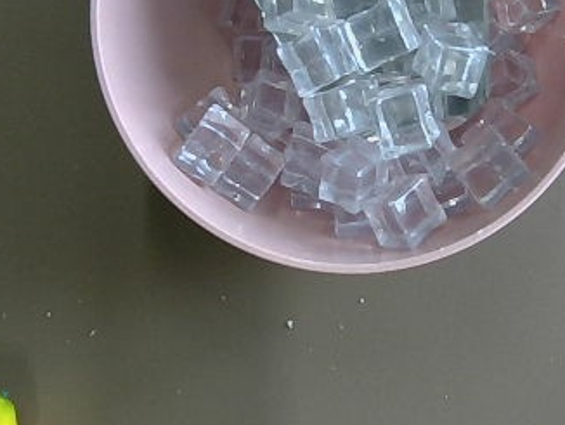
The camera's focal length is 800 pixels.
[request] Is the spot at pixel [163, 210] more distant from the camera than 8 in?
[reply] Yes
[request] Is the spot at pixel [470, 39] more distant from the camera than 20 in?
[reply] No
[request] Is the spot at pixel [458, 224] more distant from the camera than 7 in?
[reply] Yes
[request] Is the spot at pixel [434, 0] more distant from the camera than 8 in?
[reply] Yes
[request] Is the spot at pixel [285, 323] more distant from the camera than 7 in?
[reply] Yes
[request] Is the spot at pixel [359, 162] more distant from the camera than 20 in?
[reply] No
